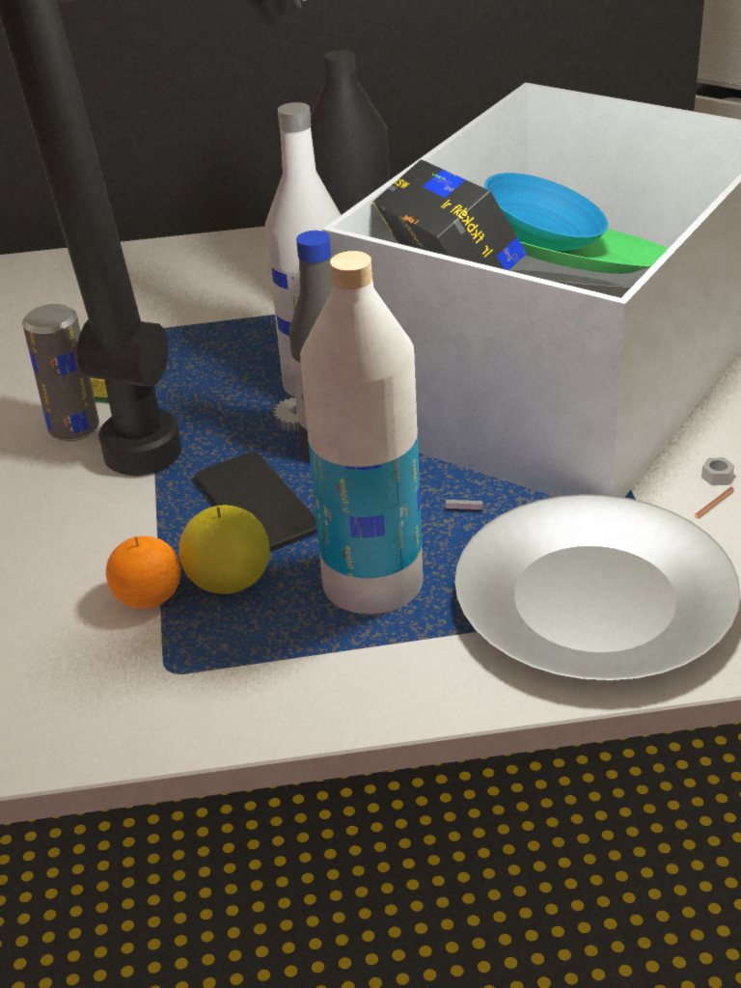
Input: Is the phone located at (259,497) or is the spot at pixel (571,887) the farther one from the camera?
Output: The spot at pixel (571,887) is farther.
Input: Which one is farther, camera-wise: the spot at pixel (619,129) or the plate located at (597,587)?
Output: The spot at pixel (619,129).
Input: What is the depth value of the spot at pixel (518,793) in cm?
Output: The depth is 185 cm.
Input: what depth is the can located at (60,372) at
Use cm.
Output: 134 cm from the camera.
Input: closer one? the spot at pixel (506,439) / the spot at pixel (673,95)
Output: The spot at pixel (506,439) sits closer.
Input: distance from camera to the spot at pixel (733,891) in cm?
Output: Depth: 170 cm.
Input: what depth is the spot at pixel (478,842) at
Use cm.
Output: Depth: 178 cm.
